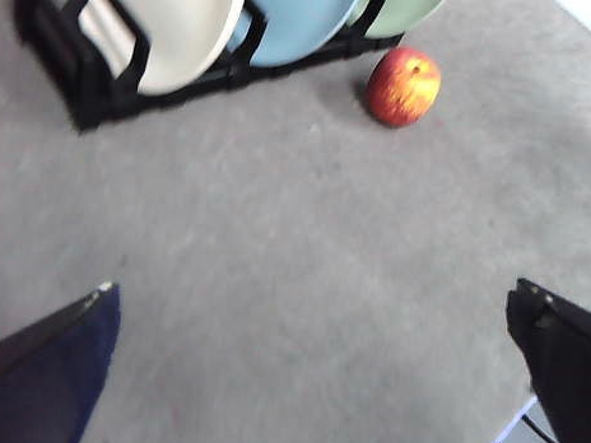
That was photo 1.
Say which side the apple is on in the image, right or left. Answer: right
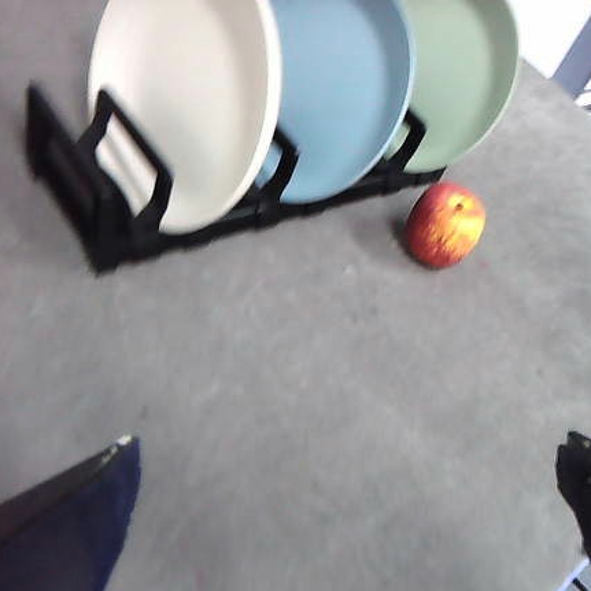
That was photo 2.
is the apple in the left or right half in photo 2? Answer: right
